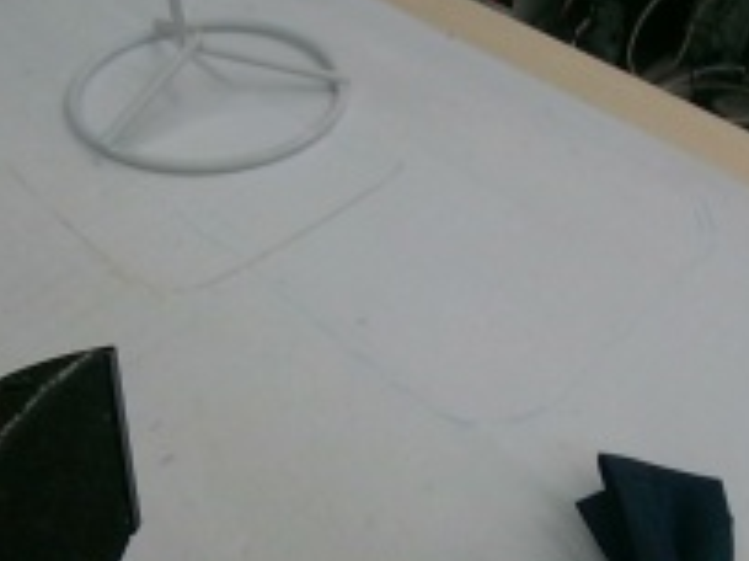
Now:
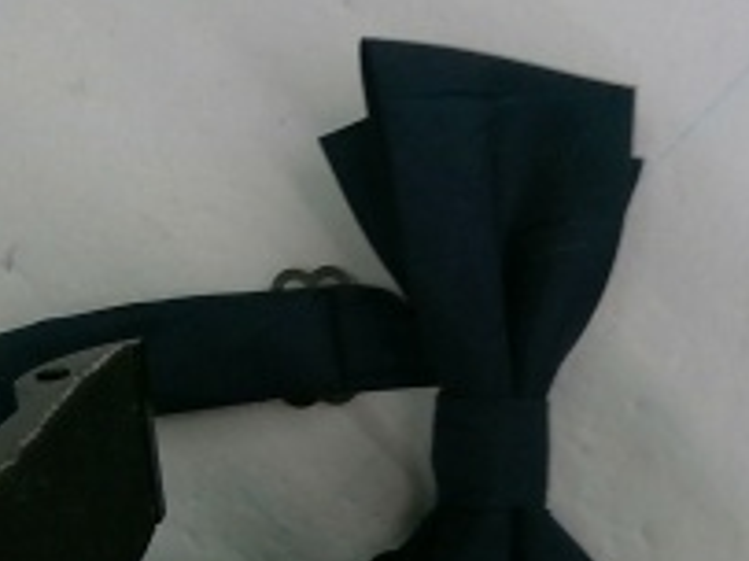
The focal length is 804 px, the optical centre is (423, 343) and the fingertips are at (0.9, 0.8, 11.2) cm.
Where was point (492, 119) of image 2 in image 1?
[656, 493]
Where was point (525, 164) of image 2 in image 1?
[677, 514]
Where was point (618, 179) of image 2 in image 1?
[723, 525]
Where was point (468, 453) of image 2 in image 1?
out of view
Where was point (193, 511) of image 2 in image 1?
out of view
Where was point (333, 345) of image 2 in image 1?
out of view
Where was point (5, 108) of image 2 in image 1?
[391, 499]
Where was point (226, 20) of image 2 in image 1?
[501, 456]
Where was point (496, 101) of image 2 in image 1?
[657, 484]
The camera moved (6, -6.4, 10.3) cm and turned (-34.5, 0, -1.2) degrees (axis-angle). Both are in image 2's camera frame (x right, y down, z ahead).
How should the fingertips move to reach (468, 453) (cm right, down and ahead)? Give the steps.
Same point in image 1: out of view, so can't triangulate
Depth ≈ 10.4 cm
Right of the camera = (x − centre x) × depth / focal length = (468 − 423) × 10.4 / 804 = 0.6 cm
Down from the camera = (y − centre y) × depth / focal length = (453 − 343) × 10.4 / 804 = 1.4 cm
Offset = (right, down, depth) − fingertips = (0.6, 1.4, 10.4) − (0.9, 0.8, 11.2) = (-0.3, 0.6, -0.8) cm
Would closing now pinch that exact spot? yes
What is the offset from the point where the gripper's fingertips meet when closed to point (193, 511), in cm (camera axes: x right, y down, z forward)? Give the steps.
Same point in image 1: out of view, so can't triangulate
Depth ≈ 12.6 cm
Right of the camera = (x − centre x) × depth / focal length = (193 − 423) × 12.6 / 804 = -3.6 cm
Down from the camera = (y − centre y) × depth / focal length = (511 − 343) × 12.6 / 804 = 2.6 cm
Offset = (right, down, depth) − fingertips = (-3.6, 2.6, 12.6) − (0.9, 0.8, 11.2) = (-4.5, 1.8, 1.4) cm
Would closing now pinch that exact spot? no
